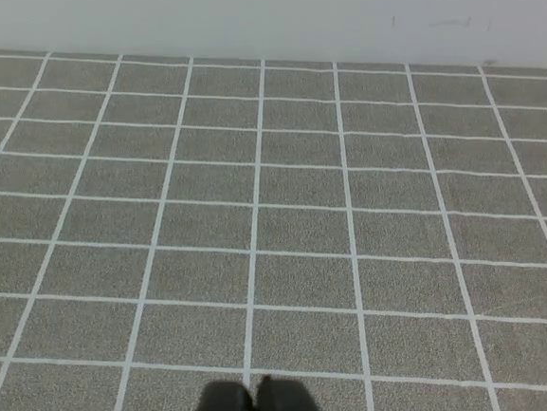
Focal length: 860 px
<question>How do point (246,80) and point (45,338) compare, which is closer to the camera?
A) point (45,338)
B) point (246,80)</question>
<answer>A</answer>
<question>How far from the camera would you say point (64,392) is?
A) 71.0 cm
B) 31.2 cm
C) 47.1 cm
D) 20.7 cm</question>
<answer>B</answer>
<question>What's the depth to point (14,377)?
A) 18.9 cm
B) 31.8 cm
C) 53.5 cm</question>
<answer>B</answer>
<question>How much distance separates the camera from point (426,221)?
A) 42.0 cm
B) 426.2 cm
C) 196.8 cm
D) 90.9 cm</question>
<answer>A</answer>
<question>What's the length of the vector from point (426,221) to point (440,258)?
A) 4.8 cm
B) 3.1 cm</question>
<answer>B</answer>
